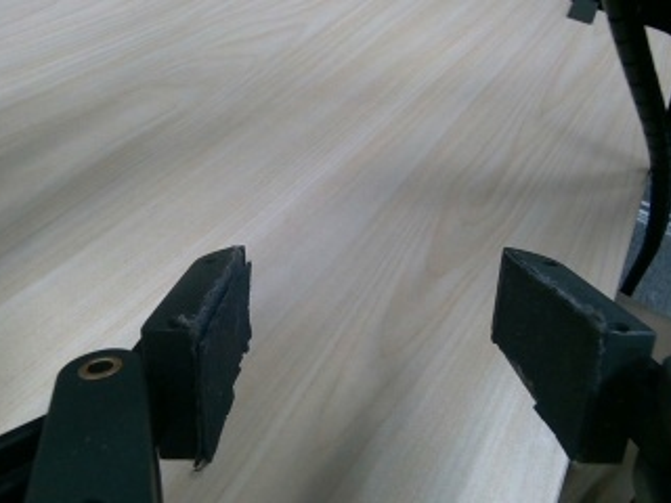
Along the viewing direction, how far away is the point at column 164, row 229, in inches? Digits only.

7.5

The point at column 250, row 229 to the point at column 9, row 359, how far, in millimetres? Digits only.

96

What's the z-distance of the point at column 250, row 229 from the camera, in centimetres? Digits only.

19.5

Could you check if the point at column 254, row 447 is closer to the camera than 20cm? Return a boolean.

true

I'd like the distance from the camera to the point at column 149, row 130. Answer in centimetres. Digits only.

22.8

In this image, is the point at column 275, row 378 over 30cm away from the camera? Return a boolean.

false

